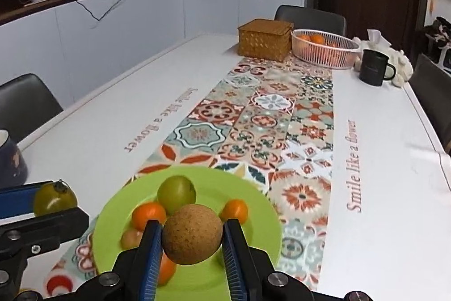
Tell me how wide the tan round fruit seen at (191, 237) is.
Approximately 27 mm.

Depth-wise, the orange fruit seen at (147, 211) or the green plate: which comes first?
The green plate.

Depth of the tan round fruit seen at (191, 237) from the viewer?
Approximately 106 mm.

